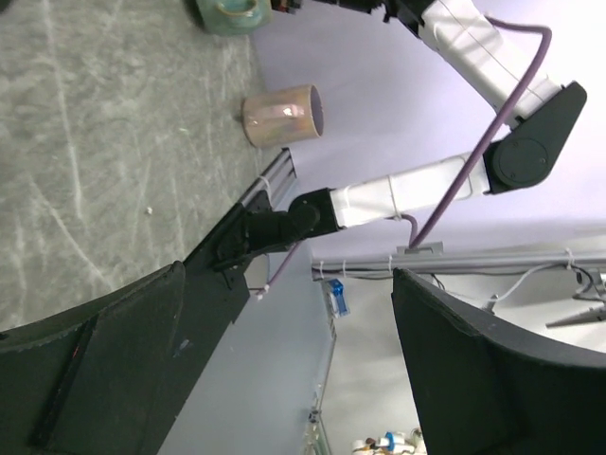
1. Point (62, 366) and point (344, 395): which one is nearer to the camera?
point (62, 366)
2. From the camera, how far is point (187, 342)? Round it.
~41 cm
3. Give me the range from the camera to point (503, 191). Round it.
~44 cm
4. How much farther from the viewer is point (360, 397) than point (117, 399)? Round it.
~113 cm
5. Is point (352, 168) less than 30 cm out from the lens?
no
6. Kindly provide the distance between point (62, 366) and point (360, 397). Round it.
~129 cm
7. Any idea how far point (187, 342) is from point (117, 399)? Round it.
~33 cm
